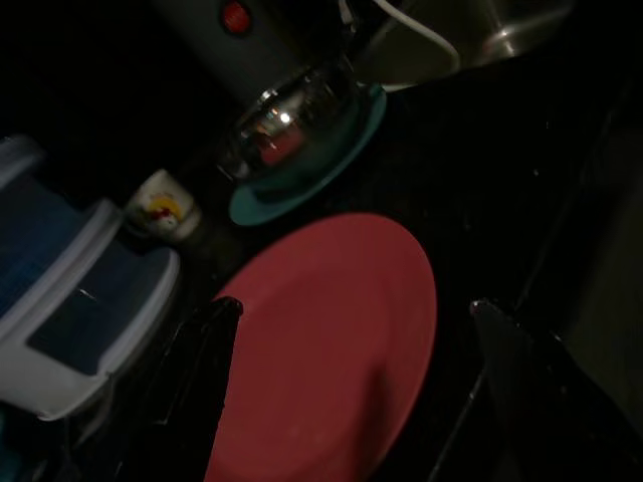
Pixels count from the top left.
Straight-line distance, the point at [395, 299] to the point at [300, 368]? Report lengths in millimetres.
75 mm
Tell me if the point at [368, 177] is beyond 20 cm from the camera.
yes
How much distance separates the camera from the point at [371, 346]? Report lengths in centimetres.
22.8 cm
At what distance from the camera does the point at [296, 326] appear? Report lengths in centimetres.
28.2 cm
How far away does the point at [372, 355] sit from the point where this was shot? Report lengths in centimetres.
22.2 cm
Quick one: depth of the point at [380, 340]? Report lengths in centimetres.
22.5 cm
